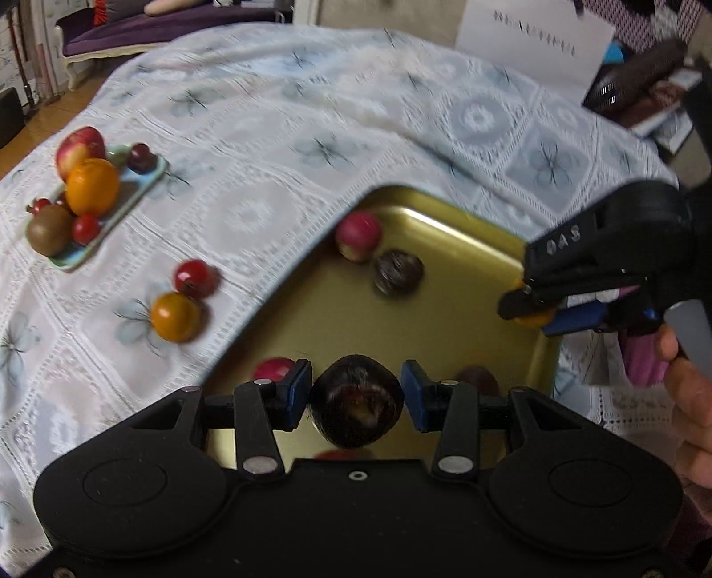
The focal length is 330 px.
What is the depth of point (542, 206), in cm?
41.6
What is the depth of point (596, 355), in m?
0.309
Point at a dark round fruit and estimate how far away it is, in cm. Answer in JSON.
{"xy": [142, 161], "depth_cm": 31.3}
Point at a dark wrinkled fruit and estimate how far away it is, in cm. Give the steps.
Location: (399, 270)
Opposite edges: (399, 249), (399, 295)
Size in pixels = 295 - 249 = 46 px
Real size ~ 3.7 cm
Depth = focal length * real size / size in pixels = 330 * 3.7 / 46 = 26.5 cm
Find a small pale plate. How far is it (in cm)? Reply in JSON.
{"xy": [134, 185], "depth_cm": 31.6}
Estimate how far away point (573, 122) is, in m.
0.409
